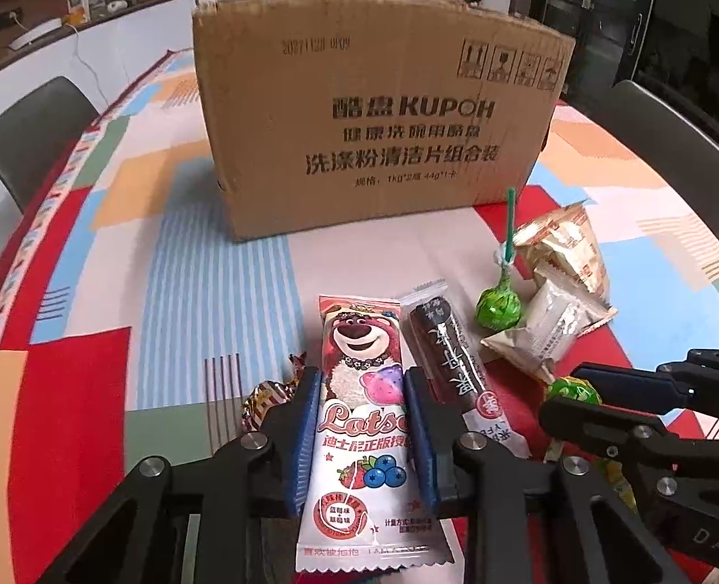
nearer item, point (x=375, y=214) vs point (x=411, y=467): point (x=411, y=467)
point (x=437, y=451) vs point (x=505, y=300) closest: point (x=437, y=451)
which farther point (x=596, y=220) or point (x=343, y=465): point (x=596, y=220)
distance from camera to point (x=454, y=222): 246 mm
